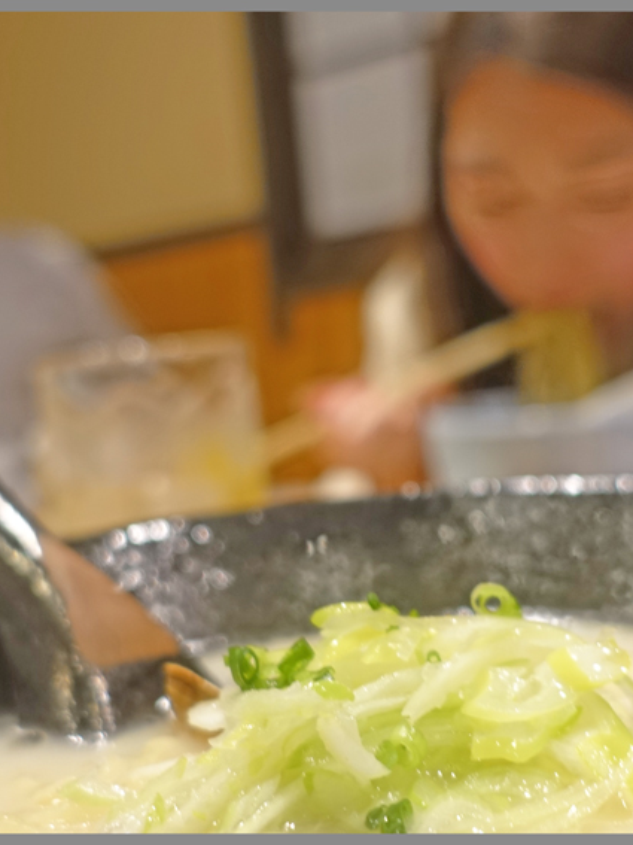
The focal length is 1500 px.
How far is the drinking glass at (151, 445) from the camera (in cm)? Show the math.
Opposite edges: (32, 440), (266, 440)
True size ~ 9.3 cm
Apparent size = 266 - 32 = 234 px
Distance from the camera = focal length * true size / apparent size = 1500 * 9.3 / 234 = 59.6 cm
